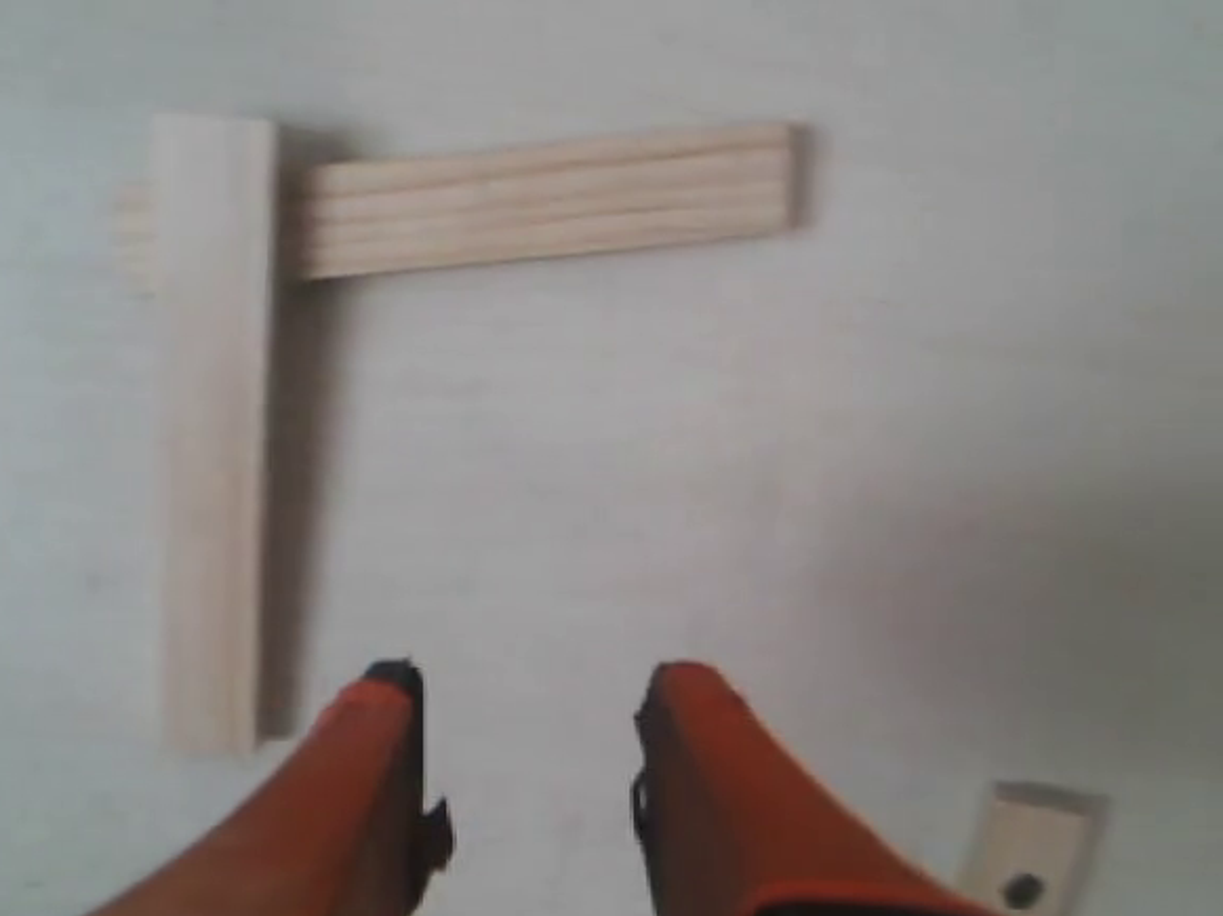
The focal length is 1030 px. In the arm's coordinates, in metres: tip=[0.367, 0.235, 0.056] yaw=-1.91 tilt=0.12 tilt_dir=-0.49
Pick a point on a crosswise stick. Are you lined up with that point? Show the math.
Crosswise stick: pixel (539, 194)
Going straight down, the gripper lands at: (531, 541)
Gap right in the image ≈ 0.000 m
Gap up in the image ≈ 0.061 m
Image right, in the arm's axes = (cos(yaw), sin(yaw)) = (cos(-1.91), sin(-1.91)) = (-0.333, -0.943)
Image up, in the arm's axes = (-sin(yaw), cos(yaw)) = (0.943, -0.333)
Move = gap right × image right + gap up × image up = 0.000 × (-0.333, -0.943) + 0.061 × (0.943, -0.333) = (0.058, -0.020) m
Goal = tip + move = (0.367, 0.235) + (0.058, -0.020) = (0.425, 0.215) m
Length of the move = √(0.058² + (-0.020)²) = 0.061 m
Lined up (within 0.02 m)? 0.061 ≥ 0.02, so no
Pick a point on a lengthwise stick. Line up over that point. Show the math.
Lengthwise stick: pixel (215, 422)
Going straight down, the gripper lands at: (531, 541)
Gap right in the image ≈ -0.053 m
Gap up in the image ≈ 0.024 m
Image right, in the arm's axes = (cos(yaw), sin(yaw)) = (cos(-1.91), sin(-1.91)) = (-0.333, -0.943)
Image up, in the arm's axes = (-sin(yaw), cos(yaw)) = (0.943, -0.333)
Move = gap right × image right + gap up × image up = -0.053 × (-0.333, -0.943) + 0.024 × (0.943, -0.333) = (0.040, 0.042) m
Goal = tip + move = (0.367, 0.235) + (0.040, 0.042) = (0.407, 0.277) m
Length of the move = √(0.040² + 0.042²) = 0.058 m
Lined up already (within 0.02 m)? 0.058 ≥ 0.02, so no
